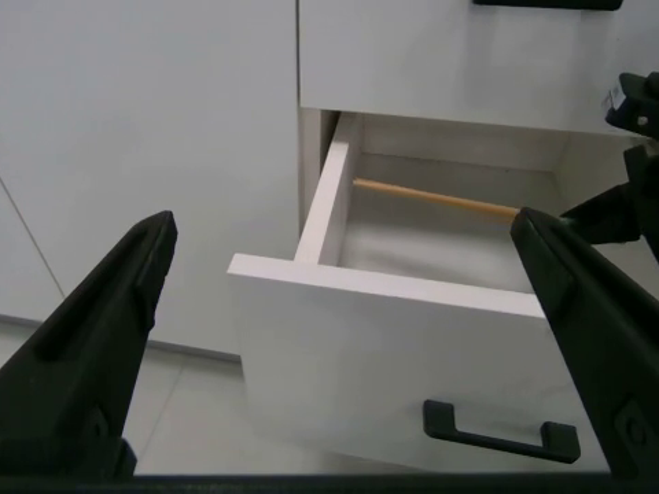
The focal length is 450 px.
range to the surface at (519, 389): 29.2 centimetres
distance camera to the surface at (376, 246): 53.9 centimetres
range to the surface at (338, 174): 40.7 centimetres
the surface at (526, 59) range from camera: 37.0 centimetres
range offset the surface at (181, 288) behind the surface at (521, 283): 9.7 centimetres
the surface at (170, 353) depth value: 77.5 centimetres
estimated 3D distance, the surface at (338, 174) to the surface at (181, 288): 31.4 centimetres
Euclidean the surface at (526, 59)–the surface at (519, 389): 25.8 centimetres
